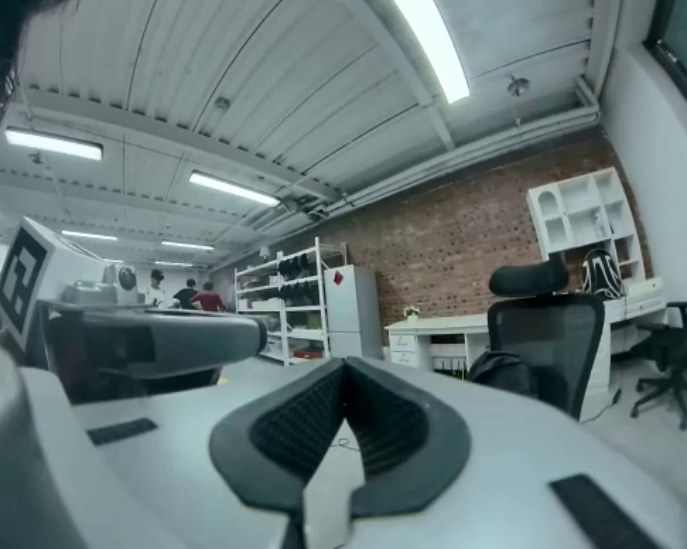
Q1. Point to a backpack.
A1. (503, 375)

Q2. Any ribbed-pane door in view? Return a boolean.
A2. False

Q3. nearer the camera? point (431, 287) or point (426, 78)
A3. Point (426, 78).

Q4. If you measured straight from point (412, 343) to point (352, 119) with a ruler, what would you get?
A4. 8 ft.

